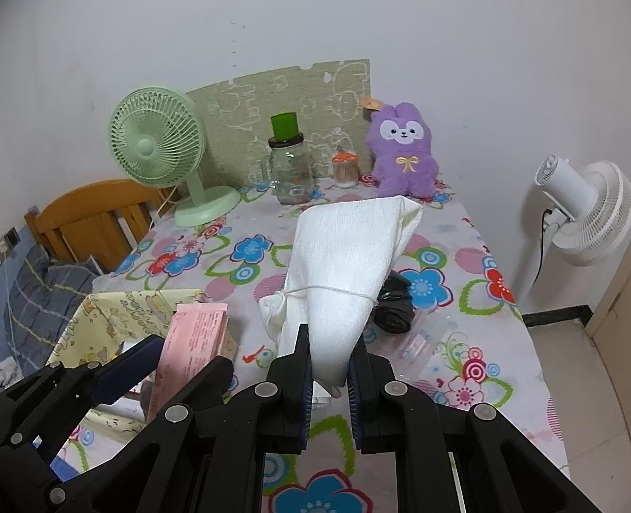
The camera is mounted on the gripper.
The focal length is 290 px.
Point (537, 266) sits 62.9 cm from the camera.
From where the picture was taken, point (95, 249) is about 89.8 cm away.
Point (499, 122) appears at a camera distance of 55.6 cm.
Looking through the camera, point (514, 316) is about 29.2 cm away.
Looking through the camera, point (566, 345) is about 87.5 cm away.
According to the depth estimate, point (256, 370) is 30.0 cm from the camera.
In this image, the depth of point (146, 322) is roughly 30.1 cm.
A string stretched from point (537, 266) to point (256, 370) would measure 76.1 cm.
